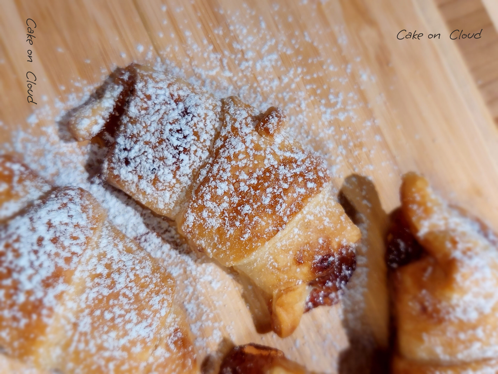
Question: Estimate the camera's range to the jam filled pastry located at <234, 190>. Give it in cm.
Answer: 12.5 cm

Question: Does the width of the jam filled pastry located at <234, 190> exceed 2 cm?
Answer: Yes

